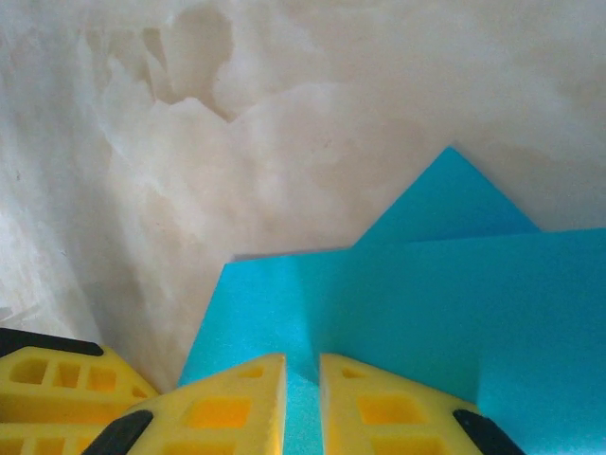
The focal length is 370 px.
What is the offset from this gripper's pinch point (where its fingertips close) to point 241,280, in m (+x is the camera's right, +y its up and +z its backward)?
(-0.018, 0.022, -0.011)

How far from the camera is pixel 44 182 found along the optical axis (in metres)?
0.180

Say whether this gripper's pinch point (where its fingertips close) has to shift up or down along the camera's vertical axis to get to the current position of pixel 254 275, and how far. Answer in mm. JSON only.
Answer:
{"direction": "up", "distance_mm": 23}

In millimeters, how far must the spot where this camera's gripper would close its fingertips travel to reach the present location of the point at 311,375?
2

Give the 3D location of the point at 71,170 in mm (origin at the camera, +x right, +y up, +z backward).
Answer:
(-101, 27, -160)

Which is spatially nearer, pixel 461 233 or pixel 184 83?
pixel 461 233

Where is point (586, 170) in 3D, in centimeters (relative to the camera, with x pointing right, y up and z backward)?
(4.3, 0.9, -5.6)

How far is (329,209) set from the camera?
0.085 m

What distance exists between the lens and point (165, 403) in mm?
67

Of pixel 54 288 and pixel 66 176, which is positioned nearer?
pixel 66 176

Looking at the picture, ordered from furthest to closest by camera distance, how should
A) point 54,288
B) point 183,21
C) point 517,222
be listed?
point 54,288 > point 183,21 > point 517,222

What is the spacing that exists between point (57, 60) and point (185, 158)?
88mm

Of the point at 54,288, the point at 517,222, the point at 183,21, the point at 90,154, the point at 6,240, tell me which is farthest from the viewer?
the point at 6,240

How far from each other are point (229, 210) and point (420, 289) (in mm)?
57

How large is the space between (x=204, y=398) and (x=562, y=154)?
74 mm

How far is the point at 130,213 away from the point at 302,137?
3.29 inches

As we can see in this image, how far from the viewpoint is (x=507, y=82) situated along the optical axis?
6.0 centimetres

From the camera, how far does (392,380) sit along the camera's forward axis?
75 millimetres

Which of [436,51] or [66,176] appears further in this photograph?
[66,176]

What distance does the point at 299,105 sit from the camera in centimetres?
8.5

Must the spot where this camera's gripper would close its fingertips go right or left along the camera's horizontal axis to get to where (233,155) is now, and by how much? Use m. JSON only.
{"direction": "left", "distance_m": 0.019}

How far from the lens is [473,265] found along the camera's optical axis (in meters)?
0.066

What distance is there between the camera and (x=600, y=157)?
0.180 ft

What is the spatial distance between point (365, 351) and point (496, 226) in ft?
0.126

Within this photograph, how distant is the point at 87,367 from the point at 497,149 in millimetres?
153

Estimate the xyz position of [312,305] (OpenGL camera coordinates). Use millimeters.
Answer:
(2, -18, -90)

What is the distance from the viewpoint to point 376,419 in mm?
73
